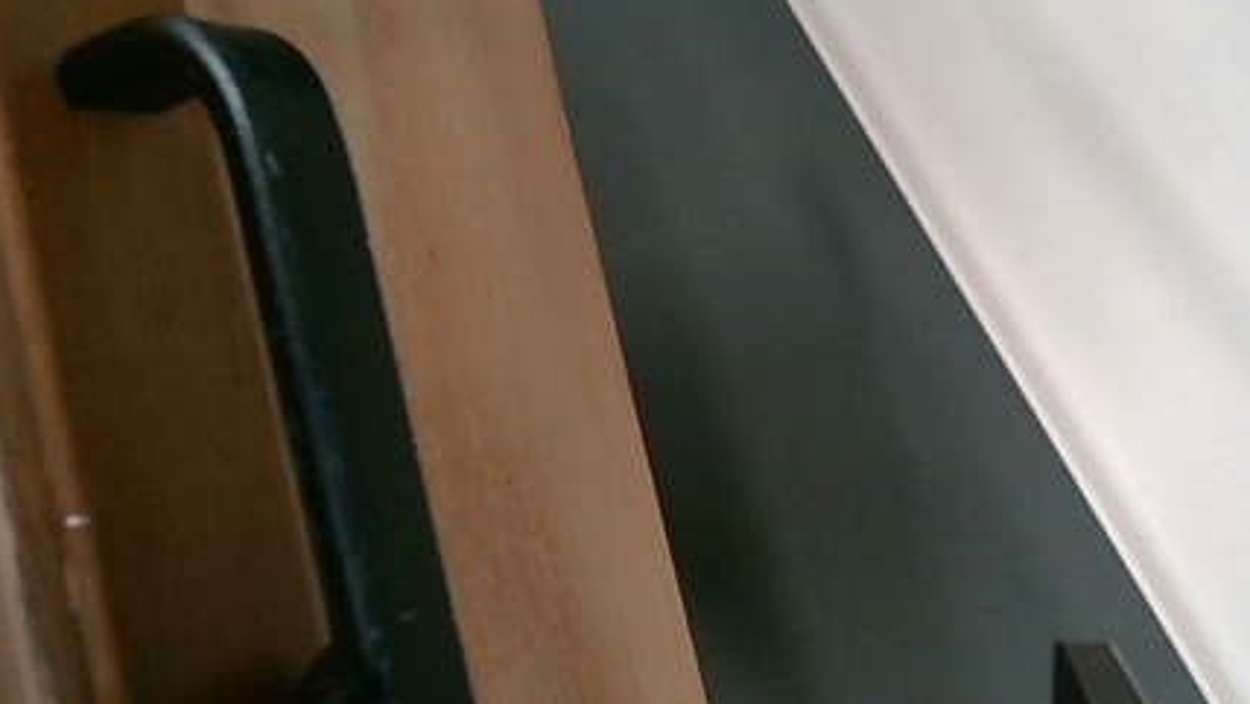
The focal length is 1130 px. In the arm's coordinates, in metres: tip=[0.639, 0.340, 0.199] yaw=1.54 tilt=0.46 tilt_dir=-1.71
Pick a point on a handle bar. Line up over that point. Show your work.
Handle bar: at (316, 334)
Going straight down, the gripper lands at: (710, 662)
Offset right in the picture ~ -0.019 m
Offset up in the picture ~ 0.051 m
Picture right, in the arm's axes = (cos(yaw), sin(yaw)) = (cos(1.54), sin(1.54)) = (0.031, 1.000)
Picture up, in the arm's axes = (-sin(yaw), cos(yaw)) = (-1.000, 0.031)
Move = offset right * picture right + offset up * picture up = -0.019 * (0.031, 1.000) + 0.051 * (-1.000, 0.031) = (-0.052, -0.017) m
New position = tip + move = (0.639, 0.340) + (-0.052, -0.017) = (0.587, 0.323) m
Length of the move = sqrt((-0.052)**2 + (-0.017)**2) = 0.055 m
Already lined up (within 0.02 m)? 0.055 >= 0.02, so no
